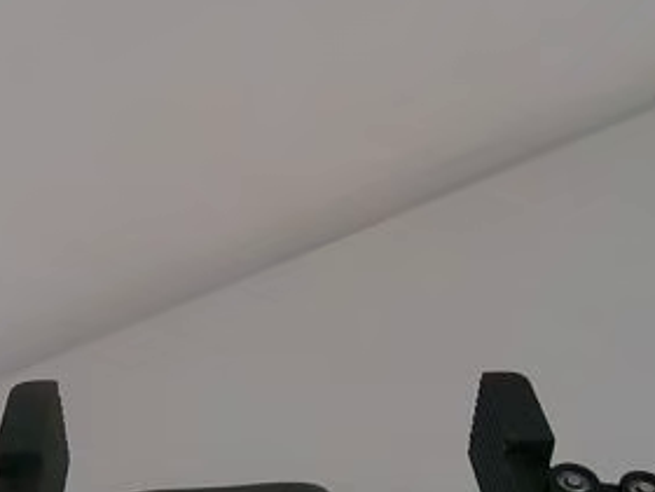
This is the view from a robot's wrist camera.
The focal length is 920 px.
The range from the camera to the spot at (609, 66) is 0.647 m.
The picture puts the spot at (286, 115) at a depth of 0.519 m.
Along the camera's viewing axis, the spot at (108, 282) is 0.486 m out.
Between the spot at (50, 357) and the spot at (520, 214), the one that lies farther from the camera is the spot at (520, 214).
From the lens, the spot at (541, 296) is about 0.499 m away.
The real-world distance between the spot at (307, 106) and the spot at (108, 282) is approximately 0.148 m.
